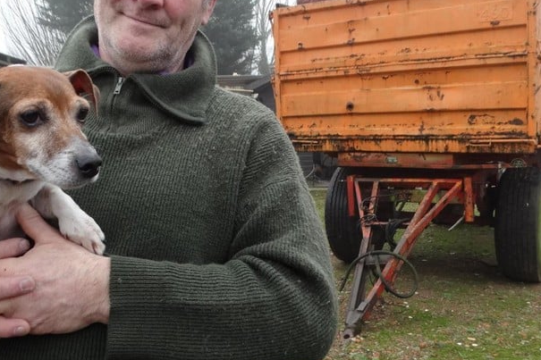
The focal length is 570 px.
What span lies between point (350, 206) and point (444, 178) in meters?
0.91

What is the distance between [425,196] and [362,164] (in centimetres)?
69

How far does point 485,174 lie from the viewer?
5.56 metres

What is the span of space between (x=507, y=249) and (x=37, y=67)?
195 inches

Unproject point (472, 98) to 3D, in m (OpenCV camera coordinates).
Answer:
(1.74, -0.71, 5.11)

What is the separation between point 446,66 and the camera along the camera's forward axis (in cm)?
518

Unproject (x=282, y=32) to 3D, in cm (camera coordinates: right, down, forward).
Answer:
(12, -154, 595)

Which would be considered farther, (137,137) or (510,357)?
(510,357)

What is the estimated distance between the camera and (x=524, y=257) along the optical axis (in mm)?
5559

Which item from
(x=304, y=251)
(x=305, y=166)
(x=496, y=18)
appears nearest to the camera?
(x=304, y=251)

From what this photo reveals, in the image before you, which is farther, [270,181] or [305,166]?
[305,166]

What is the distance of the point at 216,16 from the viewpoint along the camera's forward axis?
21.1m

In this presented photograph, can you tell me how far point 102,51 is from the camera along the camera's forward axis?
1.92 metres

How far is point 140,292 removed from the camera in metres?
1.38

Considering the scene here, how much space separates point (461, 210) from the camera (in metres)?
5.82

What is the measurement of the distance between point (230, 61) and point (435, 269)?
16.6 m

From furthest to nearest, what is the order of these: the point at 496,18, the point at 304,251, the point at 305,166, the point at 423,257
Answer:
the point at 305,166 → the point at 423,257 → the point at 496,18 → the point at 304,251

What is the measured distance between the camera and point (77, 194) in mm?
1741

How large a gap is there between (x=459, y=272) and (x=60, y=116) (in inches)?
215

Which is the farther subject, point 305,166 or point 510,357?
point 305,166

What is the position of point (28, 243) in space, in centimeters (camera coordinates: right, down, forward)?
(-68, 18, 158)

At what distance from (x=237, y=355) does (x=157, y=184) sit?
52 centimetres

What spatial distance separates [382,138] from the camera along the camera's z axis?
18.0 feet
